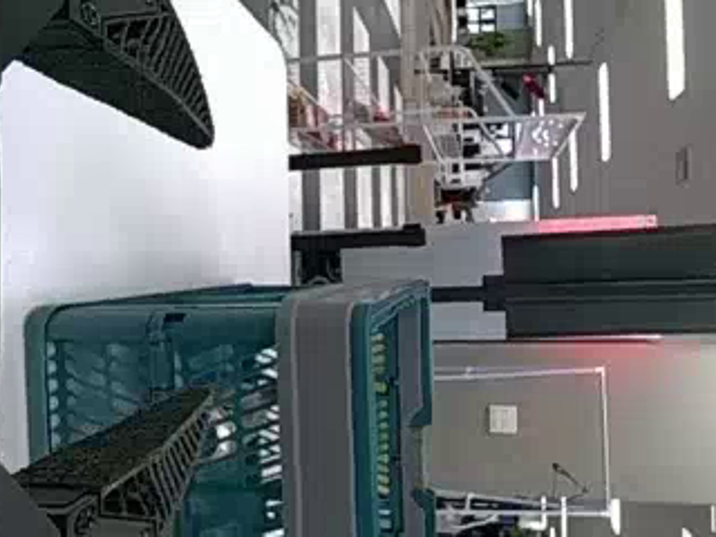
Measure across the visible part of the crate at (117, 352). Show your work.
Actual size ≈ 39.7 cm
Edges: (30, 410), (430, 410)
Size in pixels = 430 - 30 = 400 px
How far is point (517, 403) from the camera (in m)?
2.265
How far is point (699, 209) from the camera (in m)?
3.570
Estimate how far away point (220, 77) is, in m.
0.604
